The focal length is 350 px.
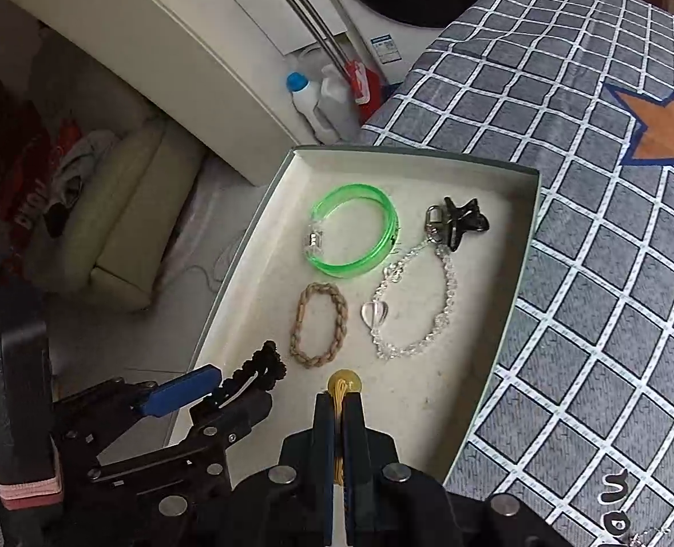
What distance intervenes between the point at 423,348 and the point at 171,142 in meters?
1.224

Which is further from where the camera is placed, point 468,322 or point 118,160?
point 118,160

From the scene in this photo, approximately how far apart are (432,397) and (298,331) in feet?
0.366

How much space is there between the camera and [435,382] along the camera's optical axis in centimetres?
20.5

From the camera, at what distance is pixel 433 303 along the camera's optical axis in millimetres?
224

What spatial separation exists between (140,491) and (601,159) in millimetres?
351

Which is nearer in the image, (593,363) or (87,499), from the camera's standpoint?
(87,499)

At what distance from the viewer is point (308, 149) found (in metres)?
0.296

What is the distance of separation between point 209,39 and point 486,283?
86.8 centimetres

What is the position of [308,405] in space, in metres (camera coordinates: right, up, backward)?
(-0.020, -0.093, -0.237)

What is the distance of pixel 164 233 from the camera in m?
1.167

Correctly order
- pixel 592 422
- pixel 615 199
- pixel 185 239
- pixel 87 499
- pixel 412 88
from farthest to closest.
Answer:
pixel 185 239, pixel 412 88, pixel 615 199, pixel 592 422, pixel 87 499

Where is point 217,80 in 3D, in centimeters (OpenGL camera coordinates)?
(-30.9, 52.0, -79.3)

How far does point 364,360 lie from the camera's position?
231 mm

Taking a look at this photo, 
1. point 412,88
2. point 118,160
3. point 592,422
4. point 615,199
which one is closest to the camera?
point 592,422

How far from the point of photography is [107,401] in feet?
0.541

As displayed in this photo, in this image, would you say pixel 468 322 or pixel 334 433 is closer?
pixel 334 433

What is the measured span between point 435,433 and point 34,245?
1.414 meters

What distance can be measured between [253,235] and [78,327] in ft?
6.233

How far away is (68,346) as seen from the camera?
156.2 centimetres

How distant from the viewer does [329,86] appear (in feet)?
3.140

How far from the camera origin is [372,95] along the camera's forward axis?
91.4cm

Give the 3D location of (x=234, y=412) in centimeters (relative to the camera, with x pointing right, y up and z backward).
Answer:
(-5.4, -7.2, -16.9)
